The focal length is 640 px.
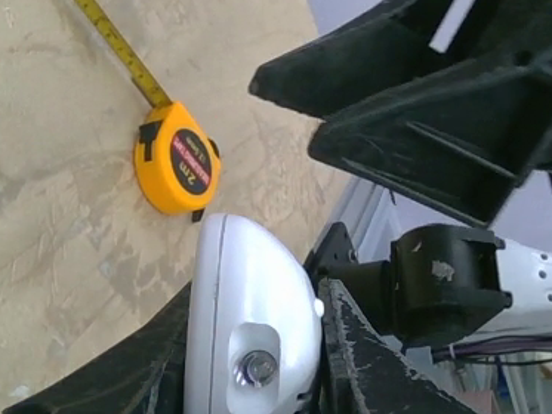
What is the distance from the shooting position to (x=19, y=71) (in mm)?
298

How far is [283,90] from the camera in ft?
0.88

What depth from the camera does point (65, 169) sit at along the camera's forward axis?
313 mm

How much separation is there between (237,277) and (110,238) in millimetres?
254

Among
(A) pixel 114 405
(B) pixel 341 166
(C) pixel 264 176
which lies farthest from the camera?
(C) pixel 264 176

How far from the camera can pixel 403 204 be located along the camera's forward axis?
822 millimetres

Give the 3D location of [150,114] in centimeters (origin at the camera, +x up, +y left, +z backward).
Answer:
(5.6, 7.5, -38.3)

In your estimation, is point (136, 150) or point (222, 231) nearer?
point (222, 231)

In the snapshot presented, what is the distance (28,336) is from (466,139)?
198 mm

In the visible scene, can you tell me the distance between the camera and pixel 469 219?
0.24 metres

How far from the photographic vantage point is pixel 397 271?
0.49 m

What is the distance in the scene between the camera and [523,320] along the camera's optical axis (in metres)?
0.48

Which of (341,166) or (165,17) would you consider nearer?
(341,166)

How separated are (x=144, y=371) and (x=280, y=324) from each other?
2.2 centimetres

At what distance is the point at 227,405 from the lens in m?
0.09

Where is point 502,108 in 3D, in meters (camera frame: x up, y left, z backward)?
(0.036, -0.083, -0.229)

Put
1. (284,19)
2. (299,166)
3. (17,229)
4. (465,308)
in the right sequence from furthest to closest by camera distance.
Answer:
1. (284,19)
2. (299,166)
3. (465,308)
4. (17,229)

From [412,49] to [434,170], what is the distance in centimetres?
7.3

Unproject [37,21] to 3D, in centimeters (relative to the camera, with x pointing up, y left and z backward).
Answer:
(9.2, 11.7, -31.5)

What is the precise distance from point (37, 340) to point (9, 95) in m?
0.11

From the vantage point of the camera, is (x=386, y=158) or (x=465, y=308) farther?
(x=465, y=308)

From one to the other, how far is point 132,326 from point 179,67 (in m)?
0.18

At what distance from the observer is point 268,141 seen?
0.53 metres
